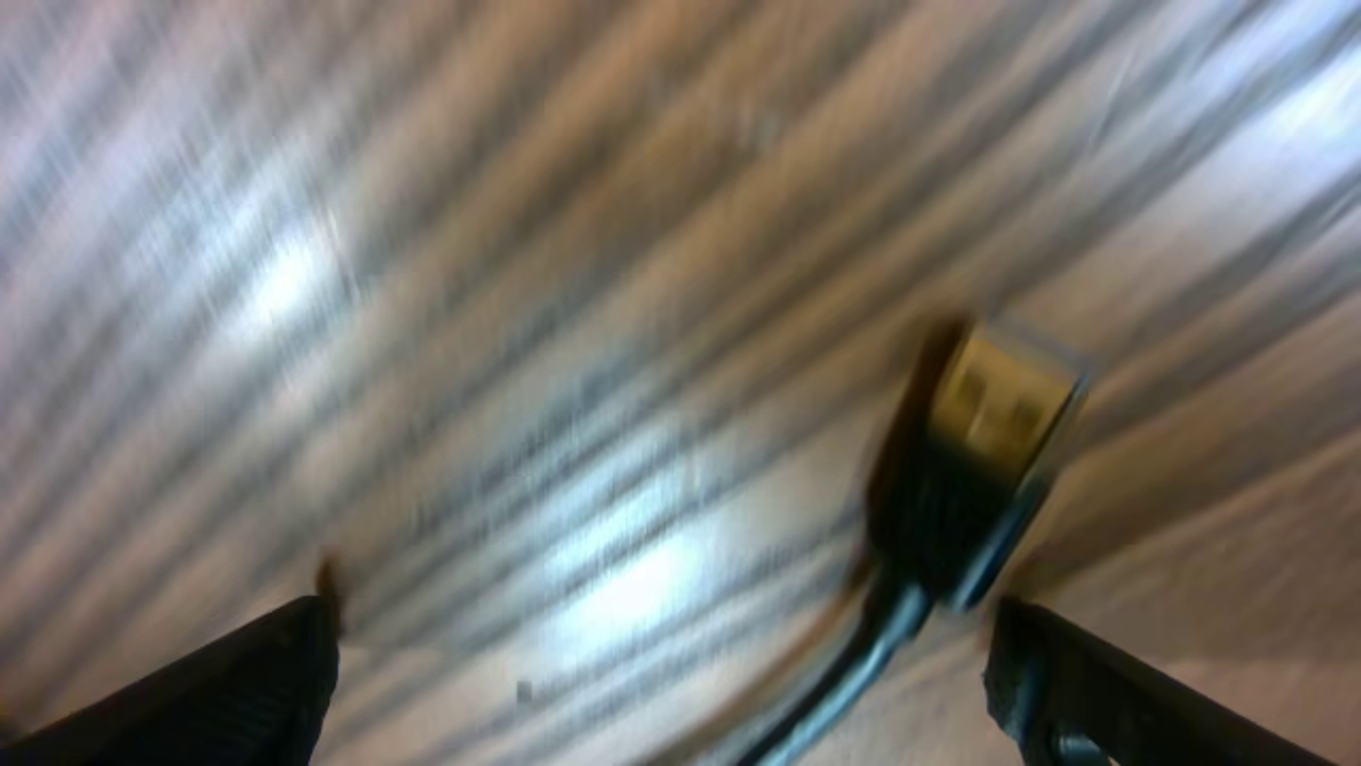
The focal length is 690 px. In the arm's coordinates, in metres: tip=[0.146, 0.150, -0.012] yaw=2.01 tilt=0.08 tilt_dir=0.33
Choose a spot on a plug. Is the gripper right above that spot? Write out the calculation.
Plug: pixel (966, 479)
Spot straight below the gripper: (672, 623)
Gap right in the picture ≈ 0.032 m
Gap up in the picture ≈ 0.031 m
Picture right, in the arm's axes = (cos(yaw), sin(yaw)) = (cos(2.01), sin(2.01)) = (-0.425, 0.905)
Picture up, in the arm's axes = (-sin(yaw), cos(yaw)) = (-0.905, -0.425)
Move = gap right × picture right + gap up × picture up = 0.032 × (-0.425, 0.905) + 0.031 × (-0.905, -0.425) = (-0.042, 0.016) m
New position = tip + move = (0.146, 0.150) + (-0.042, 0.016) = (0.104, 0.166) m
Distance to move = √((-0.042)² + 0.016²) = 0.045 m
Lined up (within 0.02 m)? 0.045 ≥ 0.02, so no
